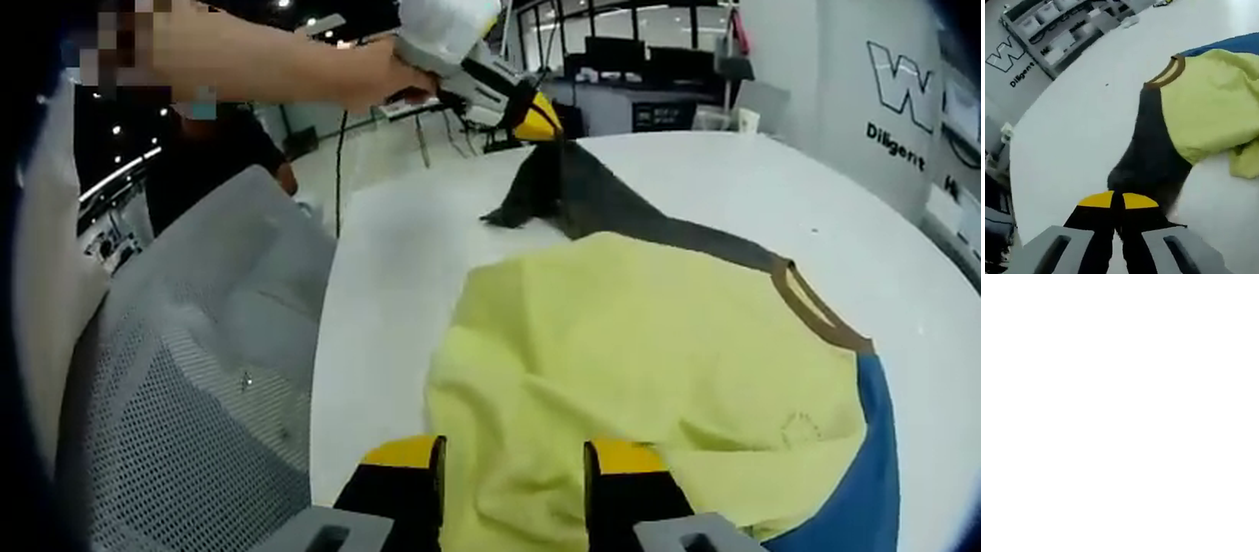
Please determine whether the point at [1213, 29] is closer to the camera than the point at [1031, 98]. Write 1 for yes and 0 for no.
1

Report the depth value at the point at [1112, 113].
34 centimeters

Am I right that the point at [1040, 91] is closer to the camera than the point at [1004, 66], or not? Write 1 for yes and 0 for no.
0

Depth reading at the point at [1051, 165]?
34 centimeters

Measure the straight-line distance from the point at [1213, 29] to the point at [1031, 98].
261 centimeters

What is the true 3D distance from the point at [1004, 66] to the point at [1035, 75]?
61 centimeters

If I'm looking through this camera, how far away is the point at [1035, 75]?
202 centimeters

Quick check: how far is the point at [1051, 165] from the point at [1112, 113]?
20 centimeters

